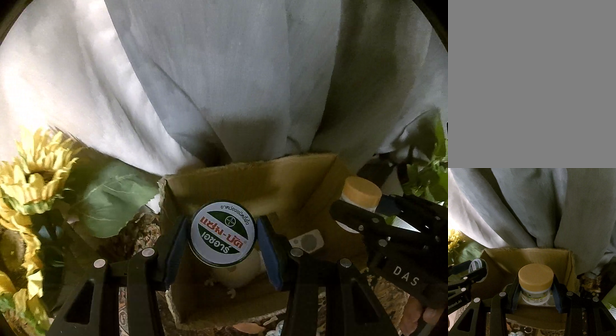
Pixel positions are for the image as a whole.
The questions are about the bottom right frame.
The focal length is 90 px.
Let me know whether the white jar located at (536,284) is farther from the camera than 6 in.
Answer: No.
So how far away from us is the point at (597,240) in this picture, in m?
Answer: That's 0.103 m.
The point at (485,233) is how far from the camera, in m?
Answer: Somewhere near 0.262 m.
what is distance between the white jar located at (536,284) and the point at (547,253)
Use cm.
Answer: Roughly 11.7 cm.
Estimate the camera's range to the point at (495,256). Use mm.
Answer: Roughly 244 mm from the viewpoint.
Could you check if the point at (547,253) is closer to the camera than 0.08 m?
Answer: No.
